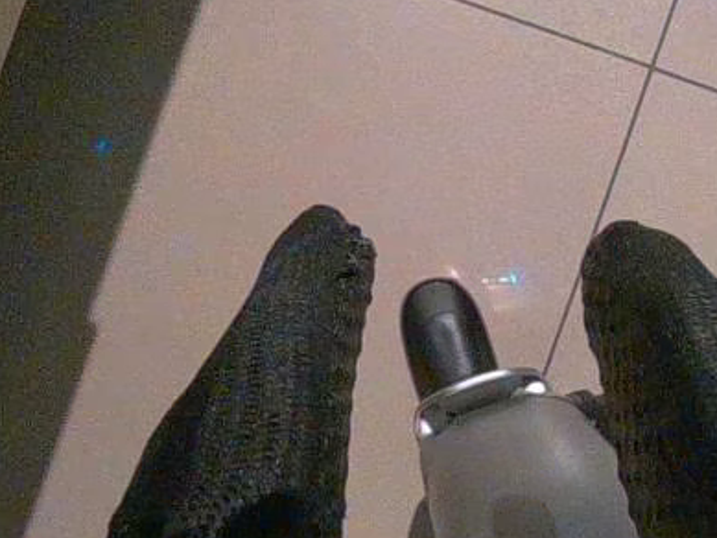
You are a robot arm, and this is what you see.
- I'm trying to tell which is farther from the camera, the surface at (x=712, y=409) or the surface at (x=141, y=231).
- The surface at (x=141, y=231).
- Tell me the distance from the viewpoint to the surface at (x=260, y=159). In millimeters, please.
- 639 mm.
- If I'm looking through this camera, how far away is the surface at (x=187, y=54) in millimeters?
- 637 mm.
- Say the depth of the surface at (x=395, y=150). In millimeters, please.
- 631 mm.
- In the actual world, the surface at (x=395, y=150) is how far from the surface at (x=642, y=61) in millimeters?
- 227 mm.
